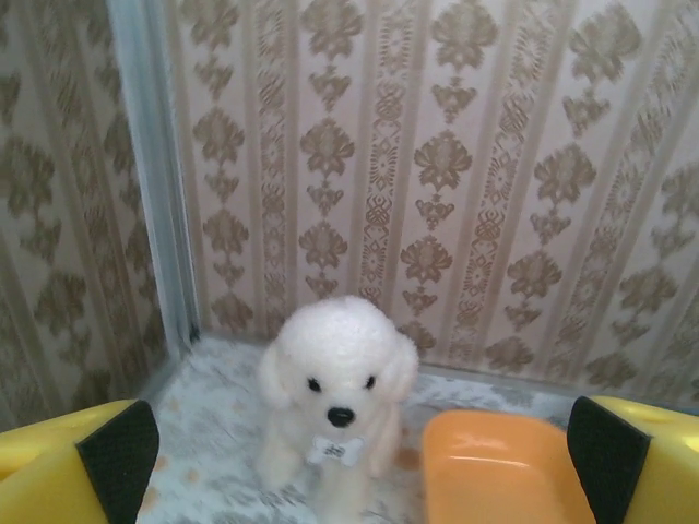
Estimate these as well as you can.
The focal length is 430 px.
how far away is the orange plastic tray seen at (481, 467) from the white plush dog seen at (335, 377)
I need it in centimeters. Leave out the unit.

24.3

